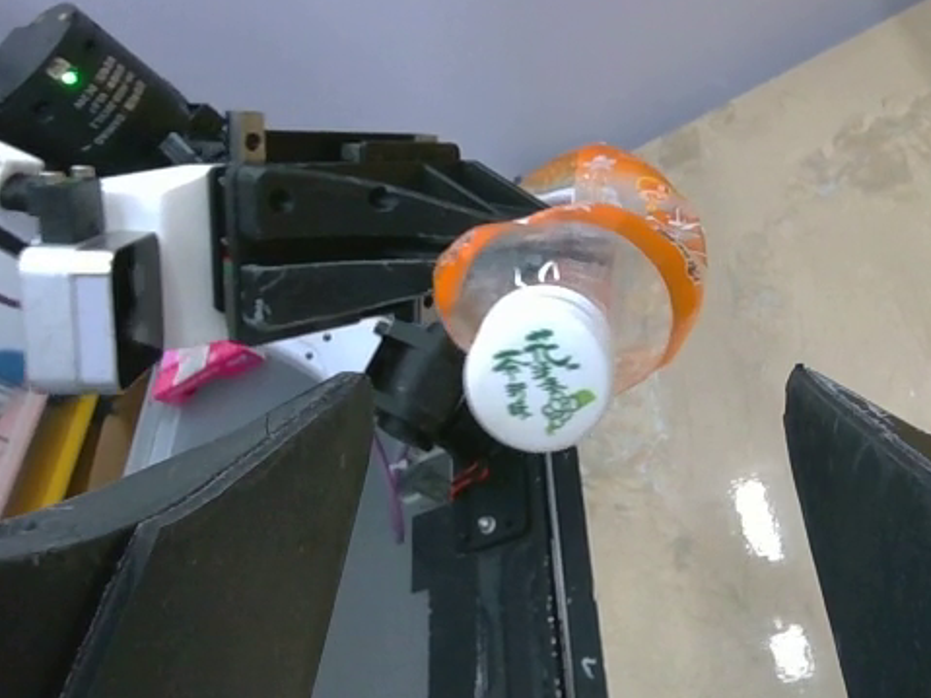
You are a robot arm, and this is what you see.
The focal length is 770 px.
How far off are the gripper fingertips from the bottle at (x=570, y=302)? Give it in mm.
approximately 16 mm
